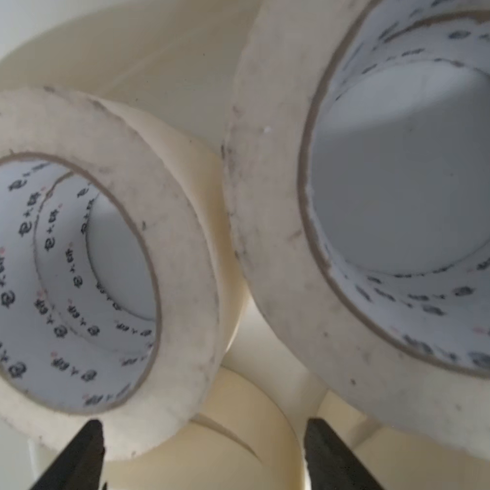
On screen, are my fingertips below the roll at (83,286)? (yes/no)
yes
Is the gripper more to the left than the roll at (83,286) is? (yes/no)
no
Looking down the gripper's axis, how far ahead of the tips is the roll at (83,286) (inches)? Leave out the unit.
3.2
